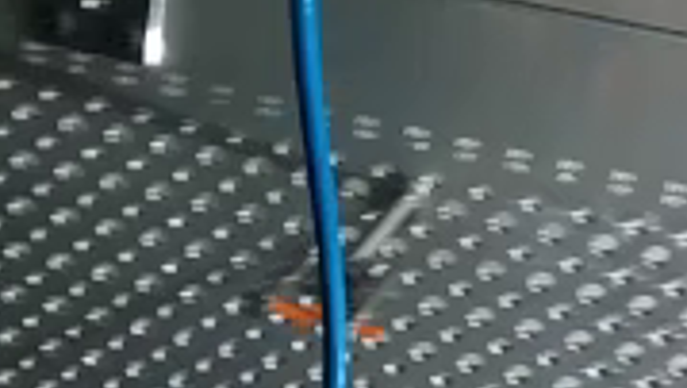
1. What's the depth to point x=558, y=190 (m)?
0.445
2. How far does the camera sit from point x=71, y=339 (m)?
0.501
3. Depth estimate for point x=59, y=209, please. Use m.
0.490
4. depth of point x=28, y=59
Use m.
0.479
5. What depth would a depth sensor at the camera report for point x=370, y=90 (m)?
0.453
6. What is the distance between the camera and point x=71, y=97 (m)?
0.479
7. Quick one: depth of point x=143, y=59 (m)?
0.463
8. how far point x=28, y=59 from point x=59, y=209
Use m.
0.062
